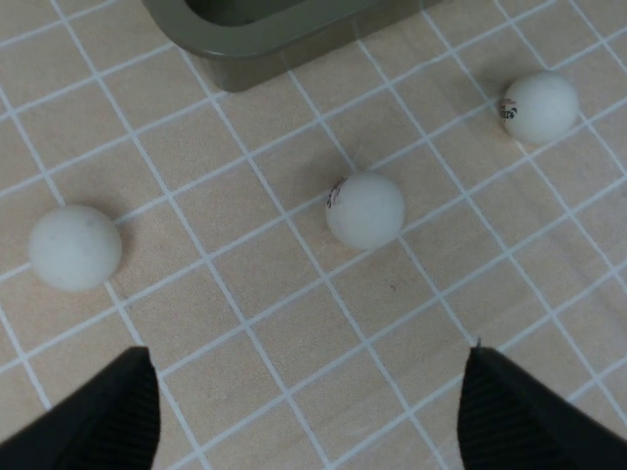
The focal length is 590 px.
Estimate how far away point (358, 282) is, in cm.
30.7
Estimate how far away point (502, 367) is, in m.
0.106
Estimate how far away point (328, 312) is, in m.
0.300
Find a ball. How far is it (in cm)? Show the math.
Pixel: (74, 239)
Endpoints: (75, 205), (75, 291)
Span in pixels = 291 - 205 = 86 px
Physical span ≈ 3.8 cm
Distance = focal length * physical span / span in pixels = 590 * 3.8 / 86 = 26.1 cm
